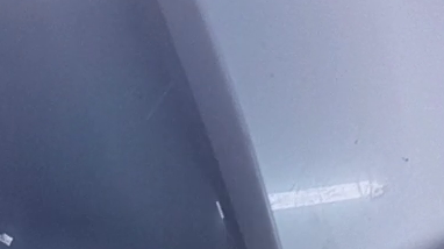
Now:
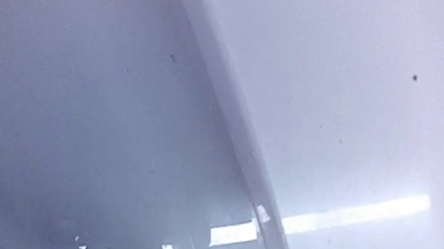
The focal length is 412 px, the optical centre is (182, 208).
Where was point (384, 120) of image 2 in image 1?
out of view
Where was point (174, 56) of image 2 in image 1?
out of view
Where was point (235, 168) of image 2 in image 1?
out of view
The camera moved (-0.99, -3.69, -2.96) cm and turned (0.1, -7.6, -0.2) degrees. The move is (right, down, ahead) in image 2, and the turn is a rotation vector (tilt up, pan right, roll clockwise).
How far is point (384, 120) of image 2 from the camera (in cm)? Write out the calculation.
In image 1: out of view, so can't triangulate
Estimated depth ≈ 10.5 cm
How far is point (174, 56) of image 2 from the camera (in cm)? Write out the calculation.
In image 1: out of view, so can't triangulate
Estimated depth ≈ 9.6 cm
